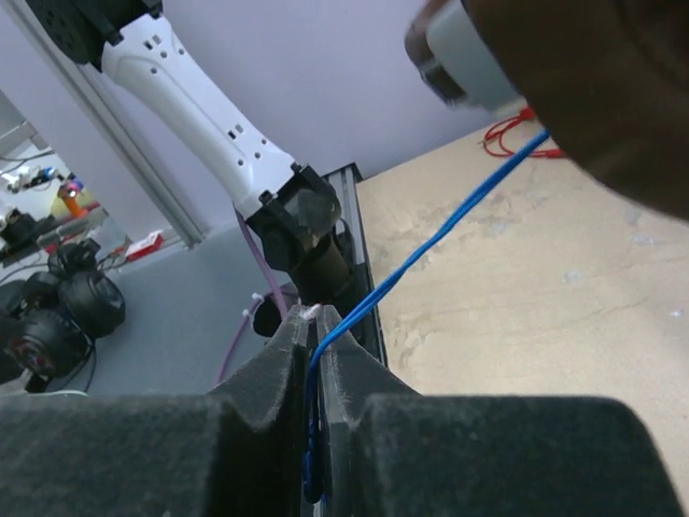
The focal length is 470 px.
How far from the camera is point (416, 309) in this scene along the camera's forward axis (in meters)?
0.48

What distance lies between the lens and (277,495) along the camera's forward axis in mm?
62

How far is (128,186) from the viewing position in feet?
3.01

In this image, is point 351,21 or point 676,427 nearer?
point 676,427

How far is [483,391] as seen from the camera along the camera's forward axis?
0.38m

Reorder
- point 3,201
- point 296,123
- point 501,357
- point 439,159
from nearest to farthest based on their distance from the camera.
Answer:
point 501,357, point 439,159, point 296,123, point 3,201

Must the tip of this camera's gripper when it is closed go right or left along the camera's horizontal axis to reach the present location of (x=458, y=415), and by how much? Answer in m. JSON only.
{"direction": "right", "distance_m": 0.018}

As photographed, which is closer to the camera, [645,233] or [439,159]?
[645,233]

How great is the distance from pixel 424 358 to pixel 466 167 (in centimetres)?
31.0

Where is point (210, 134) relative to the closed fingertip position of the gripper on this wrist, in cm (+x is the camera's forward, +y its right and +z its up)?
(27.4, -11.3, 13.1)

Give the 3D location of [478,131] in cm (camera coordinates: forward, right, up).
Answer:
(69.7, 19.5, 18.5)

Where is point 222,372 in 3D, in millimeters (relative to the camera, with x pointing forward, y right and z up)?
(516, -137, -128)

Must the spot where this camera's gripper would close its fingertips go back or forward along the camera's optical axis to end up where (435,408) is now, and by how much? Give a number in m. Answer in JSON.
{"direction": "back", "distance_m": 0.115}

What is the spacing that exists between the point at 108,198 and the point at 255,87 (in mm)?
467

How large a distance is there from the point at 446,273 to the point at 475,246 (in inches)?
1.85

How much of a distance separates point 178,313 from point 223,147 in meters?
0.32

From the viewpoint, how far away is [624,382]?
0.34 metres

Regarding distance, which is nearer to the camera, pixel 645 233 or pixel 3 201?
pixel 645 233

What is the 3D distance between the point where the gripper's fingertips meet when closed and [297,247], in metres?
0.31

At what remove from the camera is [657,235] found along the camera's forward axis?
422 mm

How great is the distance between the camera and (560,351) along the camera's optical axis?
0.38 m

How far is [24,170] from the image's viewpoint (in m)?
1.31

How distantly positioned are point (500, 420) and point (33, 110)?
100.4 centimetres

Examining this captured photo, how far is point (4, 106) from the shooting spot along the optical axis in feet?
3.01

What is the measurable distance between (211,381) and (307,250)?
0.629 feet

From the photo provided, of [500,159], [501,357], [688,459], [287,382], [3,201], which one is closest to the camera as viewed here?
[287,382]

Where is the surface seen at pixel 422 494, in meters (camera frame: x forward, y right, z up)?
(0.031, 0.005, -0.016)
